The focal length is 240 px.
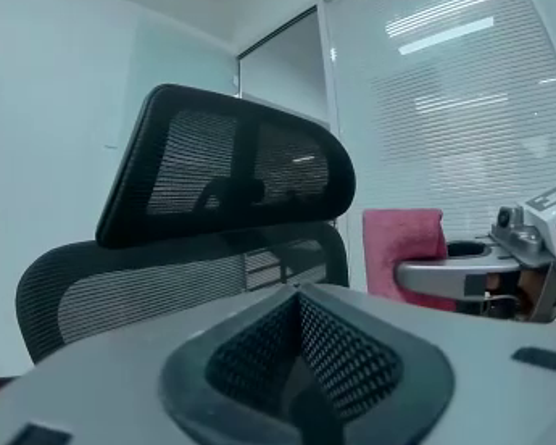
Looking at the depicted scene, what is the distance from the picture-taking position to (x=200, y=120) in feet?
0.78

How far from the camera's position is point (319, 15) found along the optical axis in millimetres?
1135

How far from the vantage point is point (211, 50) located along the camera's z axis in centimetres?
159.5

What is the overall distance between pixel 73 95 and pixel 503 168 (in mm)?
2144

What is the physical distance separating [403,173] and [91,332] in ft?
3.79

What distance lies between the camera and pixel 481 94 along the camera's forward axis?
2.349ft

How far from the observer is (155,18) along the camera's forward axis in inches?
49.42

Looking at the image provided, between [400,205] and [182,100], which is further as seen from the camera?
[400,205]

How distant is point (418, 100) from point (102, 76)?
1762mm

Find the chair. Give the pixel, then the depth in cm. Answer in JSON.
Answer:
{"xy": [226, 173], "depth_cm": 29.0}

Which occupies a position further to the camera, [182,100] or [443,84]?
[443,84]

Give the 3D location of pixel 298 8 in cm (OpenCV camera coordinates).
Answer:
(13.3, -142.8, 123.1)

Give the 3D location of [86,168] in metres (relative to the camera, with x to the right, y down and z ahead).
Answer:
(-1.075, -0.244, 1.148)

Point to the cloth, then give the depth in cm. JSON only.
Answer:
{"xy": [405, 247], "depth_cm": 20.5}

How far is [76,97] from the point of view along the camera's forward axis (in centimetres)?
103.8

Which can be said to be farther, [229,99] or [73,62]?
[73,62]

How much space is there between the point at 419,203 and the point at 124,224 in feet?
3.61

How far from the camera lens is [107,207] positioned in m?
0.18

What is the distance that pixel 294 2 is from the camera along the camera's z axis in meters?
1.25
